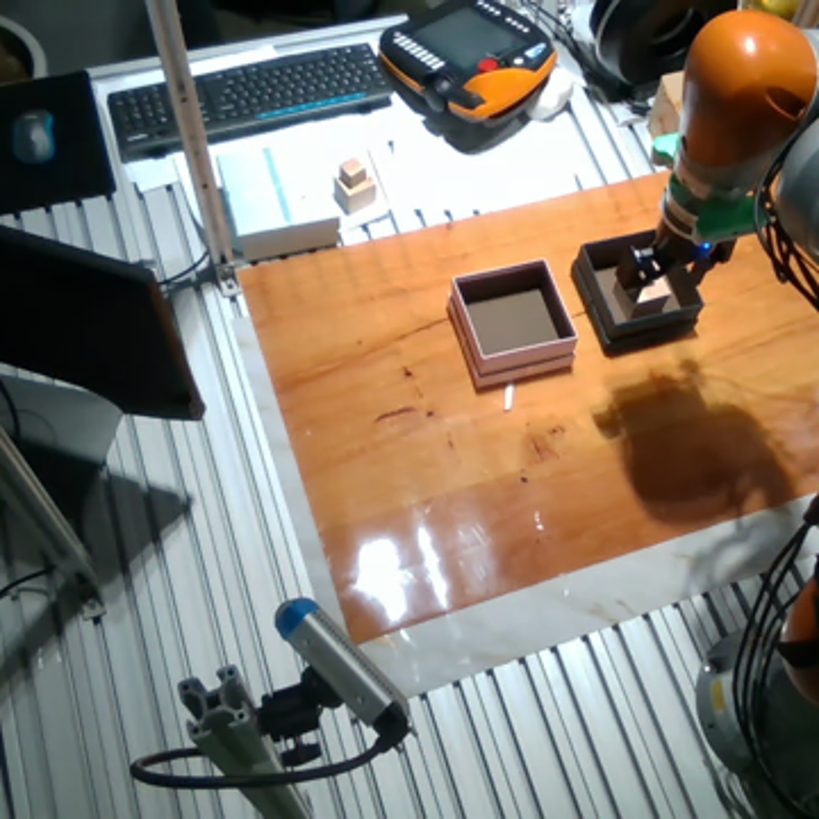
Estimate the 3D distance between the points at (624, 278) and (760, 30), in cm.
38.3
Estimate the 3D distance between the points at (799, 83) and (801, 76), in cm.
0.6
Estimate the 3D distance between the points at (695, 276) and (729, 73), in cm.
41.4
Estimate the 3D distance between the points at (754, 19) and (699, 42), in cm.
5.4
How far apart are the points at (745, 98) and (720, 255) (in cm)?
36.5
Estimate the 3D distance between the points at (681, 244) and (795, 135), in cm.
22.3
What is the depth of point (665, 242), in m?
1.219
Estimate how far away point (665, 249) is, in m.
1.226
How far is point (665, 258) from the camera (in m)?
1.249
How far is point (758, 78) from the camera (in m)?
0.947
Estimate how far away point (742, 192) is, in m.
1.099
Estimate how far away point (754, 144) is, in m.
1.008
